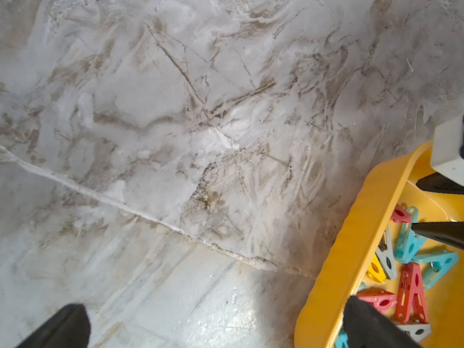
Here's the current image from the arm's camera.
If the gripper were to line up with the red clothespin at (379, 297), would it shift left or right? right
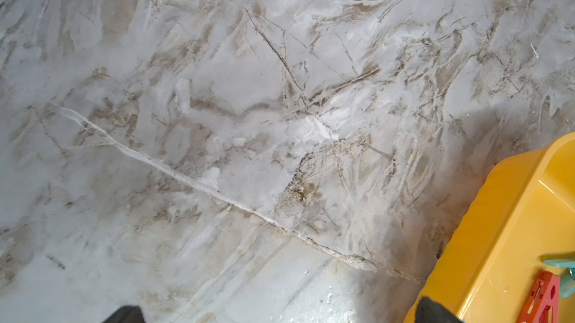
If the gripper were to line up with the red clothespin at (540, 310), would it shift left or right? right
